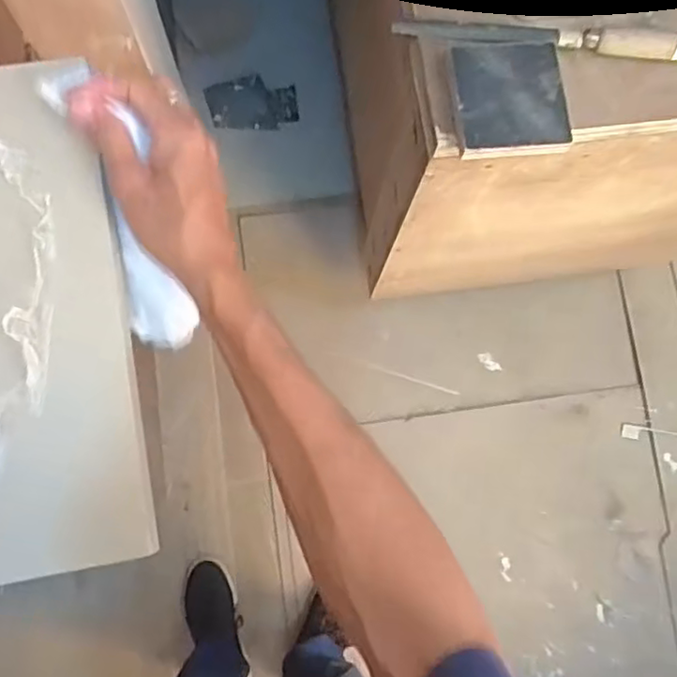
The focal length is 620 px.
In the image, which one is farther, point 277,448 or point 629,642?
point 629,642

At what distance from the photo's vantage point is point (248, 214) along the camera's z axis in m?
1.475

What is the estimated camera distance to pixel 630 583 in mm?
1322

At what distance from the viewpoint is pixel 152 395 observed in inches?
53.72

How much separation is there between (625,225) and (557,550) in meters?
0.705

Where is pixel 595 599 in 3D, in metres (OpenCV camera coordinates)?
(0.542, 0.550, 1.312)

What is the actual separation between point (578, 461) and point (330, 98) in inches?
39.58

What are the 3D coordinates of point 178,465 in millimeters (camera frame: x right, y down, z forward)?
(-350, 278, 1365)

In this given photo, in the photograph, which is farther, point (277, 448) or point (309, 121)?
point (309, 121)

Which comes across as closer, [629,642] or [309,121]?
[629,642]

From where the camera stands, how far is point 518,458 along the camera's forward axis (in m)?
1.377

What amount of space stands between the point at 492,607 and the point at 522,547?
0.143 m

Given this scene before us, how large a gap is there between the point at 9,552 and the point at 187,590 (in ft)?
3.456

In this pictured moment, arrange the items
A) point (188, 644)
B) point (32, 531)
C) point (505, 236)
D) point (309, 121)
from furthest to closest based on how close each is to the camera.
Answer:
point (309, 121)
point (188, 644)
point (505, 236)
point (32, 531)

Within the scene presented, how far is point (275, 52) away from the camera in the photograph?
1496 millimetres

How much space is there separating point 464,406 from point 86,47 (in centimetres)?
100.8

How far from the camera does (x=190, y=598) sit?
129.5 centimetres

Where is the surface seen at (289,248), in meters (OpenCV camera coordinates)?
(-0.113, -0.208, 1.436)

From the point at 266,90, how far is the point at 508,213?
33.53 inches

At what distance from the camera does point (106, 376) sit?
357 millimetres

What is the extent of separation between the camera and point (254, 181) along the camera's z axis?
1572mm

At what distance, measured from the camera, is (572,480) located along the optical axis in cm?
134.9

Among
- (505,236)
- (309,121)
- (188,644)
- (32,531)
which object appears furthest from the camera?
(309,121)
